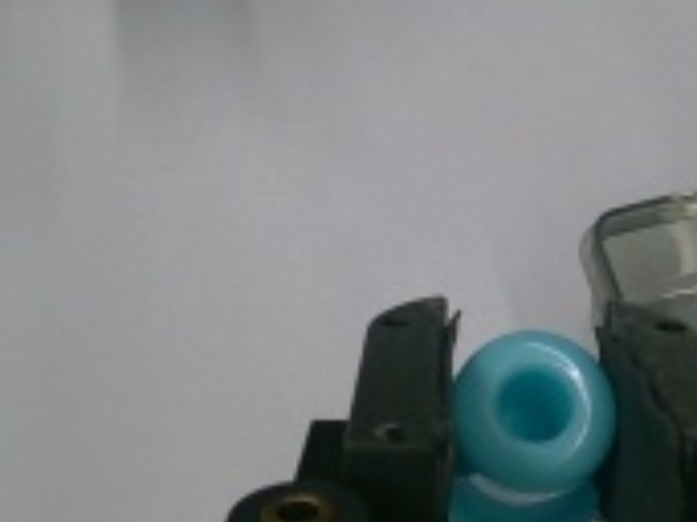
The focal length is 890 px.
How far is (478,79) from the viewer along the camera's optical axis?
250 mm

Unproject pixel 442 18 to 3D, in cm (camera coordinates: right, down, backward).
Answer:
(2.8, -7.1, -26.3)

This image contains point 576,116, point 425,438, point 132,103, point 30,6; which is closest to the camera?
point 425,438

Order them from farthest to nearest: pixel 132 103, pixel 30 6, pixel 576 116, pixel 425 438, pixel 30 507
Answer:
pixel 30 6 > pixel 132 103 > pixel 576 116 > pixel 30 507 > pixel 425 438

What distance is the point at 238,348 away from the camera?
0.737 feet

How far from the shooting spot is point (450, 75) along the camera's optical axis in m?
0.253

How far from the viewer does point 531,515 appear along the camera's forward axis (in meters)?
0.084

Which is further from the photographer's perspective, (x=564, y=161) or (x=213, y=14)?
(x=213, y=14)

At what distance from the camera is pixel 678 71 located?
23.7 centimetres

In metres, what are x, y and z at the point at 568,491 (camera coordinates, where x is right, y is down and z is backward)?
(0.021, 0.022, -0.081)

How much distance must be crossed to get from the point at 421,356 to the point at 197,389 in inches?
5.84

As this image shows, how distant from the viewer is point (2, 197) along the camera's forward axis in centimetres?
26.3

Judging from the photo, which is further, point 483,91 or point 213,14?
point 213,14

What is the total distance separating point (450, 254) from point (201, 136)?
0.272ft

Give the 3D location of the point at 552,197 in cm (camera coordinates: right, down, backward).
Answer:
(5.3, -1.6, -22.7)

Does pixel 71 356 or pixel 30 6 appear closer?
pixel 71 356

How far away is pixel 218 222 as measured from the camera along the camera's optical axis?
0.802 feet

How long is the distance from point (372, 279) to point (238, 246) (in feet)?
0.126

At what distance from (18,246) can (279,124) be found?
0.079 metres

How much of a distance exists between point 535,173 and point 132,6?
143 mm

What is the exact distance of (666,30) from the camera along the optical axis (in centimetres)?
24.5

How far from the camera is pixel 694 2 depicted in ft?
0.813
